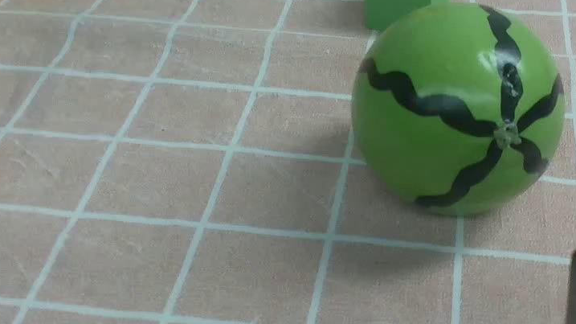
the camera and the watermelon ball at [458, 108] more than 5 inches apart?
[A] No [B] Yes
[B]
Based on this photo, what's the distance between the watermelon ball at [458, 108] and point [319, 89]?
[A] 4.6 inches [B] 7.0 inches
[A]
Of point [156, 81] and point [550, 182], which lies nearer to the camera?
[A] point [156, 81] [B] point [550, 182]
[B]
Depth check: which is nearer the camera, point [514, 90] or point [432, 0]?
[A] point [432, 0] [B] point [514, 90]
[B]
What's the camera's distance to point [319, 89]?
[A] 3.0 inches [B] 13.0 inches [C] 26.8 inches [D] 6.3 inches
[B]
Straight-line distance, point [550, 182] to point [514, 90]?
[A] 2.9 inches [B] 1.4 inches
[A]
